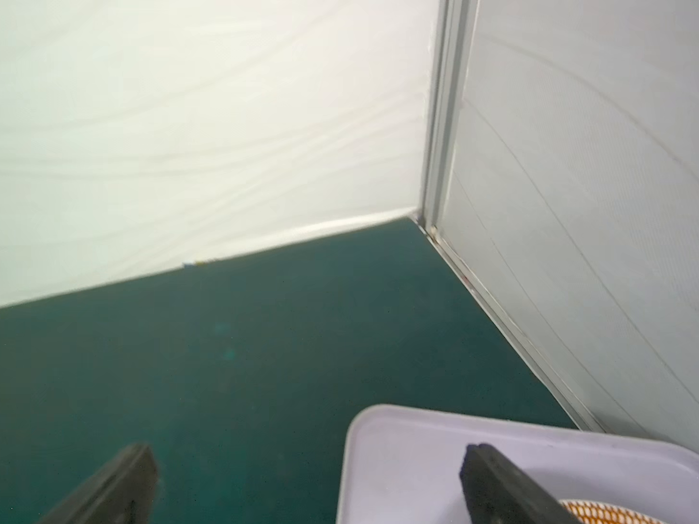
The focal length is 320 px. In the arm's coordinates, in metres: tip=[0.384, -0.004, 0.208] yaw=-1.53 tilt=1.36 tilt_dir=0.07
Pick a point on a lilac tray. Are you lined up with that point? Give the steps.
Lilac tray: pixel (405, 449)
Going straight down, the gripper lands: below the image
Gap right in the image ≈ 0.066 m
Gap up in the image ≈ 0.089 m
Image right, in the arm's axes = (cos(yaw), sin(yaw)) = (cos(-1.53), sin(-1.53)) = (0.041, -0.999)
Image up, in the arm's axes = (-sin(yaw), cos(yaw)) = (0.999, 0.041)
Move = gap right × image right + gap up × image up = 0.066 × (0.041, -0.999) + 0.089 × (0.999, 0.041) = (0.092, -0.062) m
Target = tip + move = (0.384, -0.004) + (0.092, -0.062) = (0.476, -0.066) m
Length of the move = √(0.092² + (-0.062)²) = 0.111 m
Lined up (within 0.02 m)? 0.111 ≥ 0.02, so no
